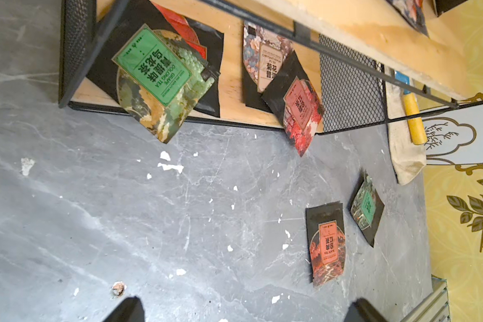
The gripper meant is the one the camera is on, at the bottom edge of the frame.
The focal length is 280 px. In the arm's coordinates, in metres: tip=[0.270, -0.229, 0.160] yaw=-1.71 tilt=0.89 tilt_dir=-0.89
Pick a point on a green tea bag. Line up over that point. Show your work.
Green tea bag: pixel (159, 68)
Where the gripper would land: (109, 248)
Gap right in the picture ≈ 0.020 m
Gap up in the picture ≈ 0.128 m
Picture right, in the arm's axes = (cos(yaw), sin(yaw)) = (cos(-1.71), sin(-1.71)) = (-0.139, -0.990)
Picture up, in the arm's axes = (-sin(yaw), cos(yaw)) = (0.990, -0.139)
Move = gap right * picture right + gap up * picture up = 0.020 * (-0.139, -0.990) + 0.128 * (0.990, -0.139) = (0.124, -0.038) m
Goal = tip + move = (0.270, -0.229) + (0.124, -0.038) = (0.394, -0.267) m
Distance to move = sqrt(0.124^2 + (-0.038)^2) = 0.130 m
Lined up before the move (within 0.02 m)? 0.130 >= 0.02, so no
